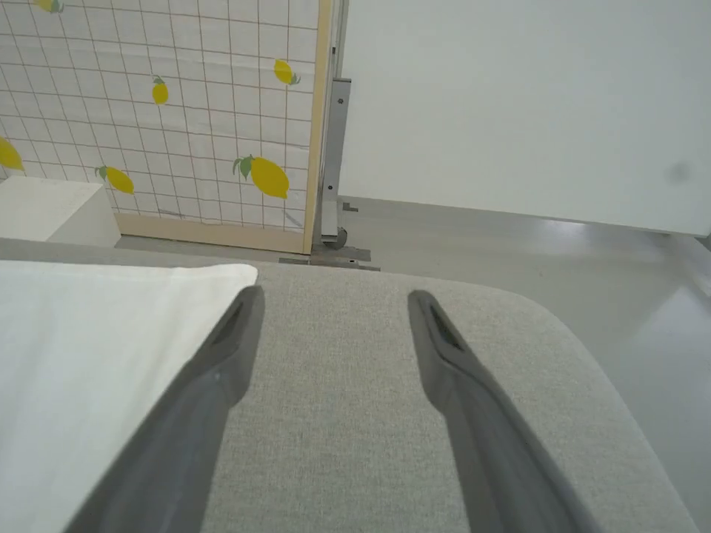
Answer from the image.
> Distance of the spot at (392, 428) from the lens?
0.231 metres
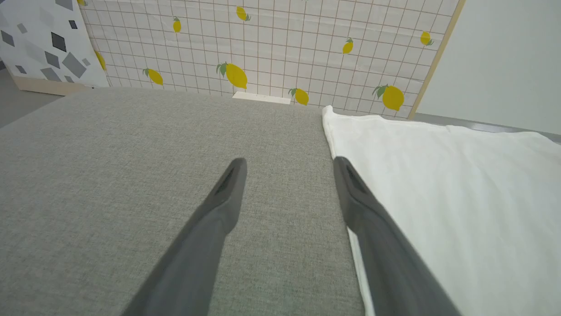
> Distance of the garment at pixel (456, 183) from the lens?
0.229 metres
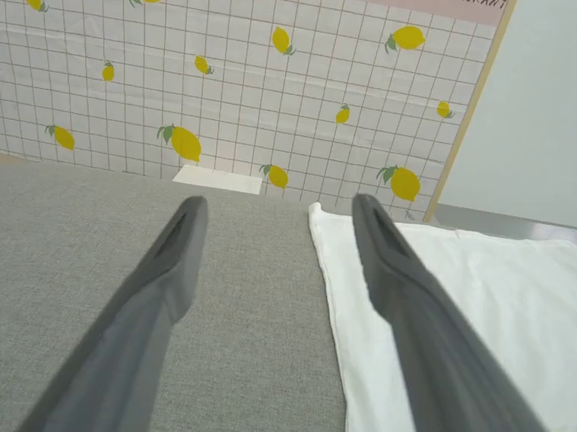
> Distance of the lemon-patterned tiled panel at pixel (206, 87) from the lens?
0.894 metres
